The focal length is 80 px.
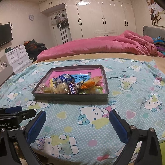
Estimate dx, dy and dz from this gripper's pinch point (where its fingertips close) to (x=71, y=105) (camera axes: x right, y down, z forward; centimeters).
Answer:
(-3.3, 3.0, 12.8)

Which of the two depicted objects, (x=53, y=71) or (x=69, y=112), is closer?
(x=69, y=112)

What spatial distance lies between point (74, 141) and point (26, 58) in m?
1.806

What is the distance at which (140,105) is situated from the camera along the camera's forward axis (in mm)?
196

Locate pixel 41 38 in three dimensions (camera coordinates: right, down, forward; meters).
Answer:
(-1.415, -1.648, 2.204)

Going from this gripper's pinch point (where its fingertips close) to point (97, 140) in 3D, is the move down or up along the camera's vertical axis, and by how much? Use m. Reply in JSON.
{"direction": "down", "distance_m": 0.092}

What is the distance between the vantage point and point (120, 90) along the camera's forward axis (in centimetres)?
28.0

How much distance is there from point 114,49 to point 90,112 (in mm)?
706

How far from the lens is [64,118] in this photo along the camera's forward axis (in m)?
0.213

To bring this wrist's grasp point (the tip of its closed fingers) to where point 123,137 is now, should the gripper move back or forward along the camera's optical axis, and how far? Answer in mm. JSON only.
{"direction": "back", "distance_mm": 67}

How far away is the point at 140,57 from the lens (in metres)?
0.596

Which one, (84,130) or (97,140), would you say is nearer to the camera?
(97,140)

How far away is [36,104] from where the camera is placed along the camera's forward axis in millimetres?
264

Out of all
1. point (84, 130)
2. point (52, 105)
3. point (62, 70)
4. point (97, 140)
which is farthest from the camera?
point (62, 70)

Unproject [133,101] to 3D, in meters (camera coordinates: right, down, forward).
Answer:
(0.172, 0.060, 0.217)

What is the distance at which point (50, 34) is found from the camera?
8.907ft

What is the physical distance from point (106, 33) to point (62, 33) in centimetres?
186.2

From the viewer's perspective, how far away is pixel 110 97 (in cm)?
26.1

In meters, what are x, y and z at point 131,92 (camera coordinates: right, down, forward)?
(0.190, 0.034, 0.258)

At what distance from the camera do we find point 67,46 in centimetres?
76.1

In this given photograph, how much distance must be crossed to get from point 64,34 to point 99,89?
3.464 m

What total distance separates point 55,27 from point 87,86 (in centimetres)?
361.5

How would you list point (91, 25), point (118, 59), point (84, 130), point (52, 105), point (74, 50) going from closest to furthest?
point (84, 130) < point (52, 105) < point (118, 59) < point (74, 50) < point (91, 25)

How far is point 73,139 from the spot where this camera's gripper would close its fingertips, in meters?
0.104

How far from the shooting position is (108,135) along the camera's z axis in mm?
150

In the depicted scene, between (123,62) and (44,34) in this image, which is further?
(44,34)

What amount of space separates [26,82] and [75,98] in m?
0.377
